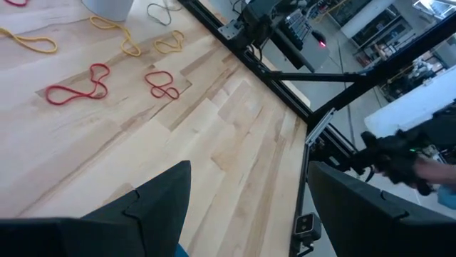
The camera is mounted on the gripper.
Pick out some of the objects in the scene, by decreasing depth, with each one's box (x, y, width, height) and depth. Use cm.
yellow rubber band: [154, 30, 31, 24], 58.2 cm
yellow rubber band: [90, 16, 51, 40], 48.5 cm
red rubber band: [45, 64, 65, 42], 35.6 cm
yellow rubber band: [0, 28, 58, 26], 34.8 cm

